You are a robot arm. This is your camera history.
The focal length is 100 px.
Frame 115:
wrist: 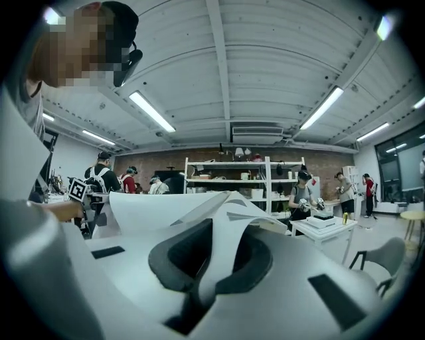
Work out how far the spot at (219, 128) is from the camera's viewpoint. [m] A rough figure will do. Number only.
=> 2.7
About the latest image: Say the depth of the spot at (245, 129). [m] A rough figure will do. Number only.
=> 2.3
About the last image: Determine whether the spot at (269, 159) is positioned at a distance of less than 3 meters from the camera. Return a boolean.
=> true
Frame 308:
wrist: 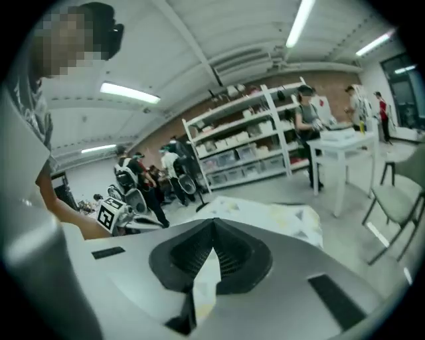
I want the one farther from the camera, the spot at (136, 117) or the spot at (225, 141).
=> spot at (136, 117)
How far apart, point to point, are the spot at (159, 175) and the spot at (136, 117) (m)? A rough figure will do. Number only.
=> 2.2
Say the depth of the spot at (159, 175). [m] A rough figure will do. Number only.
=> 3.6
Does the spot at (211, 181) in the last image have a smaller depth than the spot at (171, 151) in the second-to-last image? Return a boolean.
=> true
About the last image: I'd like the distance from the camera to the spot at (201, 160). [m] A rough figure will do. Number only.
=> 2.4
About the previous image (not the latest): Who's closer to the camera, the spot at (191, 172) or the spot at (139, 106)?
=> spot at (139, 106)
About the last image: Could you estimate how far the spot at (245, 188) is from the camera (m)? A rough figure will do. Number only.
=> 2.3
